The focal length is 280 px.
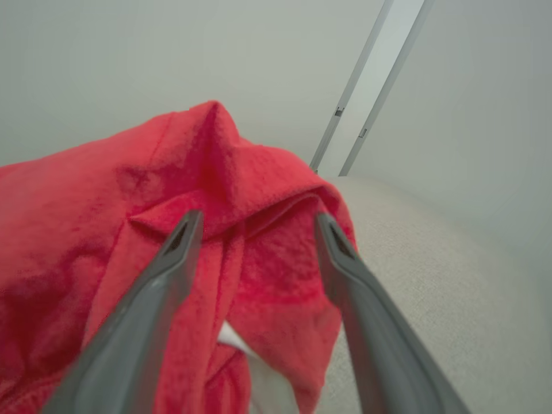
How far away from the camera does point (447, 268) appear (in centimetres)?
45.1

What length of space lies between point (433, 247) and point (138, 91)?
63.8cm

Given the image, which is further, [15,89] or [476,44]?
[476,44]

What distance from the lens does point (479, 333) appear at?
1.098 ft

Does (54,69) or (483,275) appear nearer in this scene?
(54,69)

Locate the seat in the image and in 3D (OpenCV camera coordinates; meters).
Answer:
(441, 287), at (0.225, 0.109, 0.390)

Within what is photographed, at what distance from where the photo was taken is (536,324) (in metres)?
0.429

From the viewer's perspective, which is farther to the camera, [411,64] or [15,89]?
[411,64]

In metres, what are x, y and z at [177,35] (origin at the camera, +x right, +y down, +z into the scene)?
(-0.199, -0.346, 0.546)

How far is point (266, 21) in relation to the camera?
2.234 feet

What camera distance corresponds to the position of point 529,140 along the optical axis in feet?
2.105

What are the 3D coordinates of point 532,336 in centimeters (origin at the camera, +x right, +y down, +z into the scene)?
(35.5, 17.9, 39.0)

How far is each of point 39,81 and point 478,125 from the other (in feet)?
3.035

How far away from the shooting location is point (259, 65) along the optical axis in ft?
2.436

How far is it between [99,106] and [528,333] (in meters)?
0.791

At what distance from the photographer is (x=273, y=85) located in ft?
2.704

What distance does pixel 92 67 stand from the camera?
1.540 ft

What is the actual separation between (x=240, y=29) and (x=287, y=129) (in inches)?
15.73
